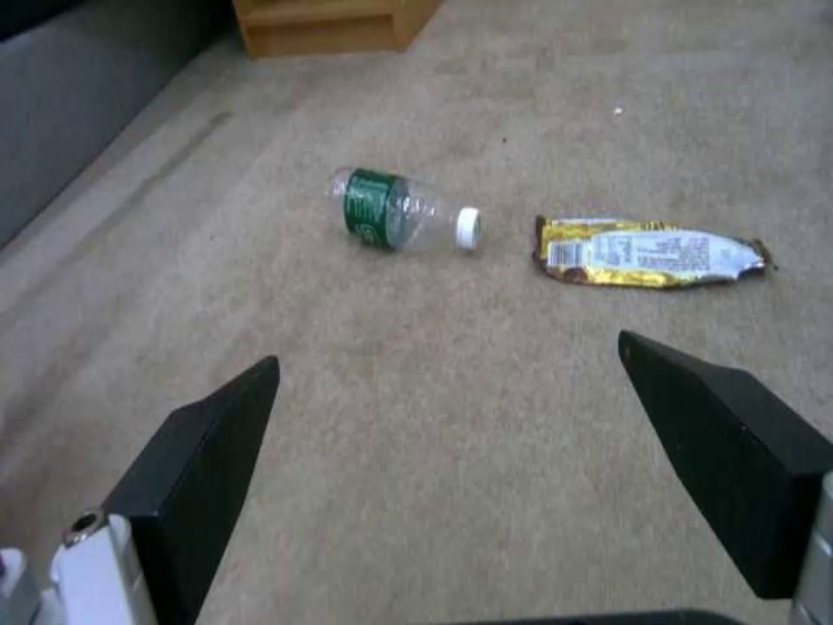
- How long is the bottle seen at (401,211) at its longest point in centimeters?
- 14.9 cm
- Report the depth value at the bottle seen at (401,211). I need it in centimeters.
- 45.1 cm
